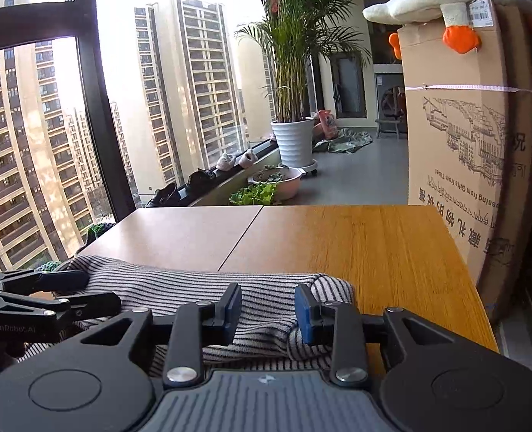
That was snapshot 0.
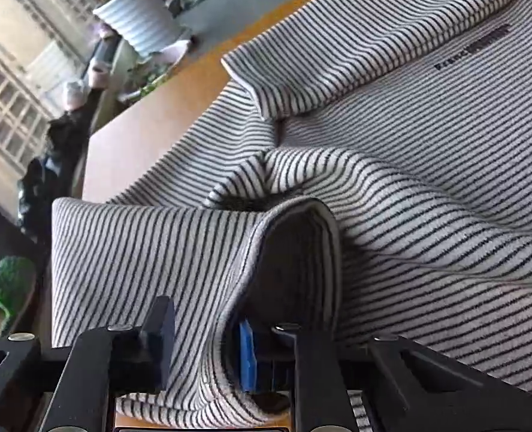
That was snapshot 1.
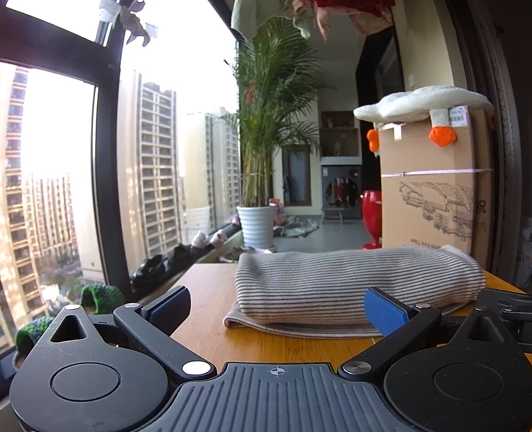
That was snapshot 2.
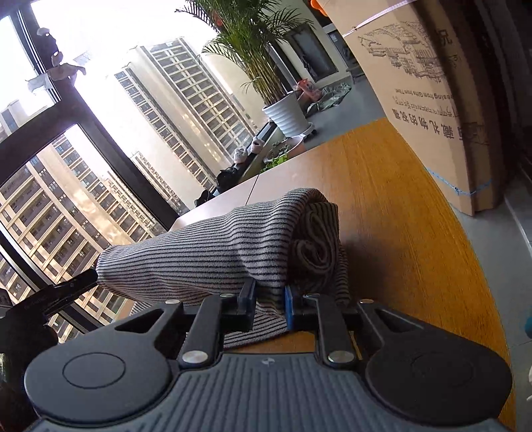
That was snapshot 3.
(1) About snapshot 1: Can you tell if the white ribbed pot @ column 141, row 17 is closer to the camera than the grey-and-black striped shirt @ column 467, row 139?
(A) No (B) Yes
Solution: A
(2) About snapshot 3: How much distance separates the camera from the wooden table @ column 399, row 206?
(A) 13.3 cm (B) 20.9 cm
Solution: B
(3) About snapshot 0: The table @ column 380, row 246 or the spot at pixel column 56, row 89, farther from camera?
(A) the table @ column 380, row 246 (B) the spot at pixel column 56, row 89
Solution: B
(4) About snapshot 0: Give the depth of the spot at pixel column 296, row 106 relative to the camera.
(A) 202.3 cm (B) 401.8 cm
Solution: A
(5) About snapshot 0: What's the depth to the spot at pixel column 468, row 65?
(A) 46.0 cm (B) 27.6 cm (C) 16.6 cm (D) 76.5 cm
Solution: A
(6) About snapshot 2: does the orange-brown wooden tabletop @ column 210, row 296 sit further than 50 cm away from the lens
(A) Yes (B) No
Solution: B
